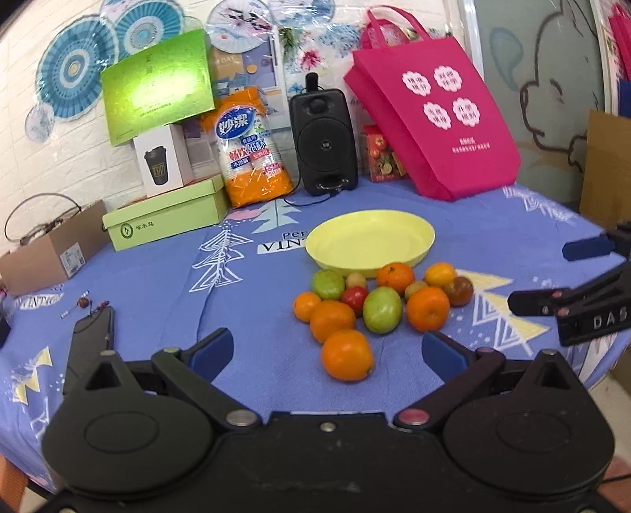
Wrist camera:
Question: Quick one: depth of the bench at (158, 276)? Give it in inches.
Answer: 16.9 in

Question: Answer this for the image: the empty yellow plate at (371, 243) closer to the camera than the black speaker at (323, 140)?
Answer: yep

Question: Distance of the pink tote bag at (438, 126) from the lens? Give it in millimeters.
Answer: 547 mm

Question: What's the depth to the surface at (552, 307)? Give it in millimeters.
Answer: 135 mm

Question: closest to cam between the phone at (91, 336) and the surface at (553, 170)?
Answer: the phone at (91, 336)

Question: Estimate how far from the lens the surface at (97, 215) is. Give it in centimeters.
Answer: 60.3 cm

